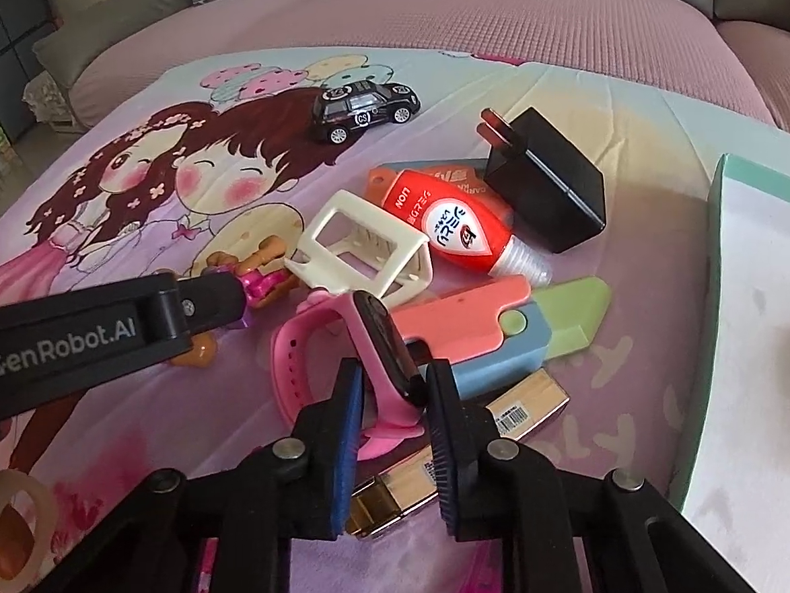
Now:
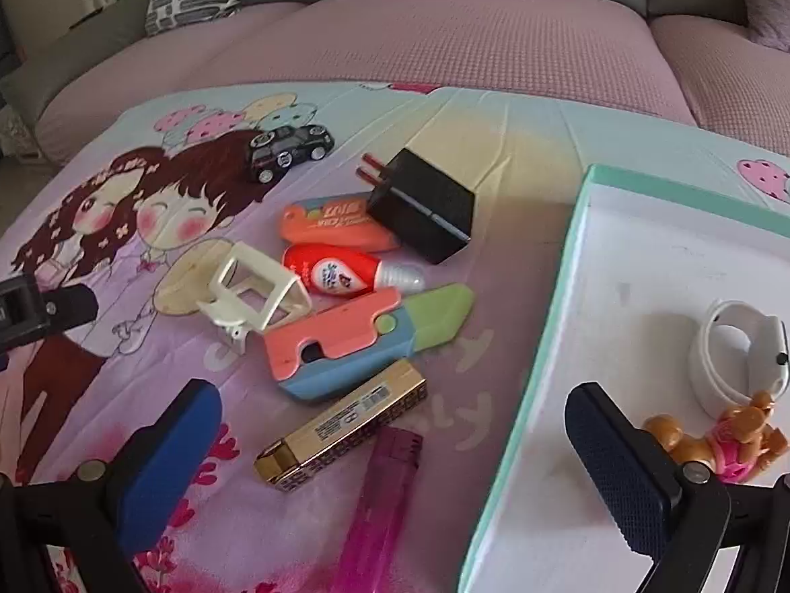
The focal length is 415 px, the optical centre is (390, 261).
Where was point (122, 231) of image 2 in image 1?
[156, 191]
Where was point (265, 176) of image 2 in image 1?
[338, 135]
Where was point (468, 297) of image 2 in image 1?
[605, 294]
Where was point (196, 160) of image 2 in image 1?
[250, 116]
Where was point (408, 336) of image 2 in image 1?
[542, 340]
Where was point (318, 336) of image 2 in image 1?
[424, 332]
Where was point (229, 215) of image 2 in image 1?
[291, 177]
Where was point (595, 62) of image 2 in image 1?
[682, 56]
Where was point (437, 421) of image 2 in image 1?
[570, 449]
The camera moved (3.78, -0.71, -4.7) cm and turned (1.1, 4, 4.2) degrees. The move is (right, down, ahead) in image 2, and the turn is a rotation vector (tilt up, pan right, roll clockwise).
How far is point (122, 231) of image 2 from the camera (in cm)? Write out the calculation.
Match in image 1: (156, 191)
Lens distortion: too large to triangulate
Depth by eye ≈ 30.1 cm
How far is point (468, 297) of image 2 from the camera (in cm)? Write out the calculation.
Match in image 1: (605, 294)
Lens distortion: too large to triangulate
Depth by eye ≈ 20.2 cm
